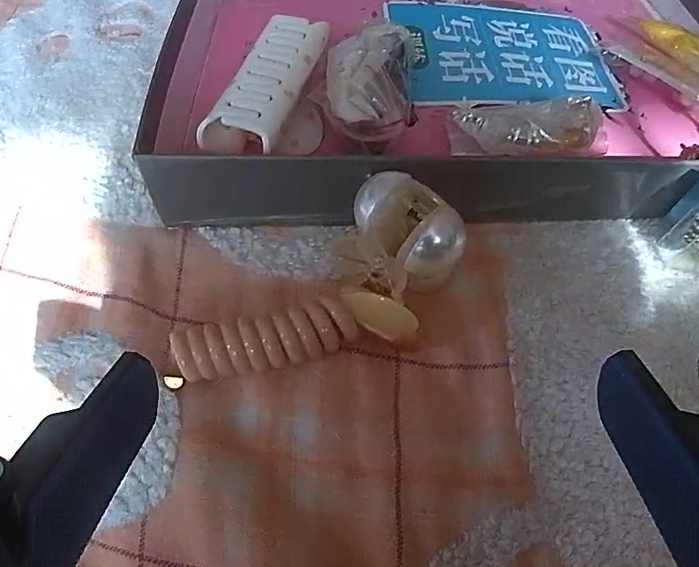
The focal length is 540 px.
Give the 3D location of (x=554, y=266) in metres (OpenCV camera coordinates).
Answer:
(0.077, -0.005, 0.195)

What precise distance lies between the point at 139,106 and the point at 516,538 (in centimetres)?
23.7

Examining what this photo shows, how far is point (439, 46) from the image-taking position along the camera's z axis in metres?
0.256

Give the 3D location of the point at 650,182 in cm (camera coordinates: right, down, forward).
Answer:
(11.6, -3.6, 18.4)

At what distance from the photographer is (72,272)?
183 mm

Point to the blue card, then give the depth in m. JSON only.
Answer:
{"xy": [504, 57], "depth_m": 0.253}

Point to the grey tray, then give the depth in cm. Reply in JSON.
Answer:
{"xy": [287, 193], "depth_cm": 18.5}

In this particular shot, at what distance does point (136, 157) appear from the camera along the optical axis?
0.553ft

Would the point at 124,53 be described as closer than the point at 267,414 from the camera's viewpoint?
No

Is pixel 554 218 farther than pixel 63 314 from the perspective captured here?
Yes

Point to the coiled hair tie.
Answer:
(270, 342)

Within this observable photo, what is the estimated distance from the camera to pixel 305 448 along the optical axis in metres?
0.160

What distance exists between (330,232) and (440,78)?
0.340ft

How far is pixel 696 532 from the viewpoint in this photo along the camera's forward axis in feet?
0.213

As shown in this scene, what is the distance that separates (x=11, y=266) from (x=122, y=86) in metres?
0.111

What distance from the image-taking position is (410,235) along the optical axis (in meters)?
0.160

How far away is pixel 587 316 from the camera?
0.185 m

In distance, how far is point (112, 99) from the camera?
23.6 centimetres

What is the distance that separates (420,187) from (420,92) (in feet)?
0.316

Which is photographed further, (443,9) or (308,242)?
(443,9)

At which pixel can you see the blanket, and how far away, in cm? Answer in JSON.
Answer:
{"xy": [288, 532], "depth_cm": 14.6}
